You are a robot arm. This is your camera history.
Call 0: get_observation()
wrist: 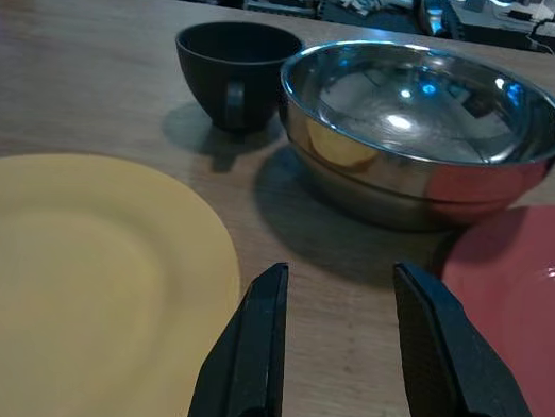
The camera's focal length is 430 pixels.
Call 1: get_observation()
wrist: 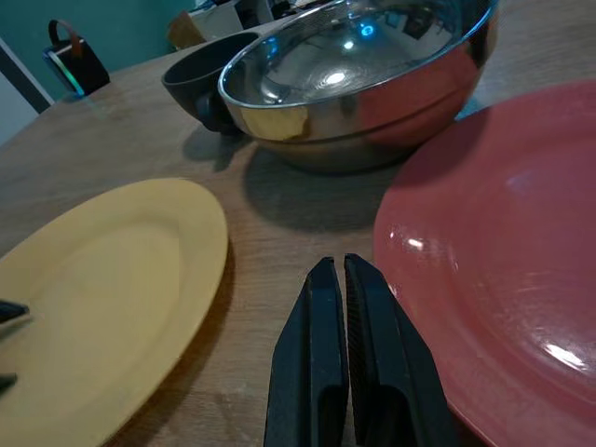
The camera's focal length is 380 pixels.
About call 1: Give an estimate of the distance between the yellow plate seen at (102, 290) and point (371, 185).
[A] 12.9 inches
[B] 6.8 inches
[B]

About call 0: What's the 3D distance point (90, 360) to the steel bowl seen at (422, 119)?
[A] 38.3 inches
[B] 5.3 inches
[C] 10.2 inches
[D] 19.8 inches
[C]

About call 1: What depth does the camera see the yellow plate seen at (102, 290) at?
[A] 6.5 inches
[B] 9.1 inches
[B]

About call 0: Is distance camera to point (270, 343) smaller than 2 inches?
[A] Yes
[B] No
[B]

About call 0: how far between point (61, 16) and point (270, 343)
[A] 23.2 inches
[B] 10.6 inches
[A]

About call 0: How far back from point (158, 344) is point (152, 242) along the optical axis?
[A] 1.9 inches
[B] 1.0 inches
[A]

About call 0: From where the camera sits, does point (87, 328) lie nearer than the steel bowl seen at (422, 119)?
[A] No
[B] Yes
[B]

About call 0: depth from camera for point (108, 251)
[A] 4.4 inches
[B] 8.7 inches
[B]

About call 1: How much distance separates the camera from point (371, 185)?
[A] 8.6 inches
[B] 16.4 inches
[A]

